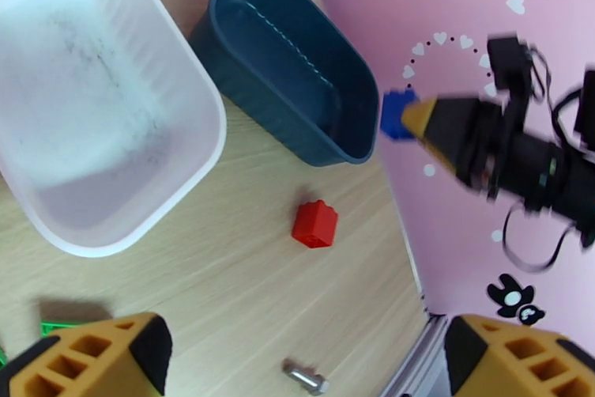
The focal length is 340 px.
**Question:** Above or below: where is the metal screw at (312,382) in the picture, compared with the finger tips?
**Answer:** below

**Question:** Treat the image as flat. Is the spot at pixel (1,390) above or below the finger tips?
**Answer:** below

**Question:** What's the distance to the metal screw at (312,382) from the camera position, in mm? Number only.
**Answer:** 294

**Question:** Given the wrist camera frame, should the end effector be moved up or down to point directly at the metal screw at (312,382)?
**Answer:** down

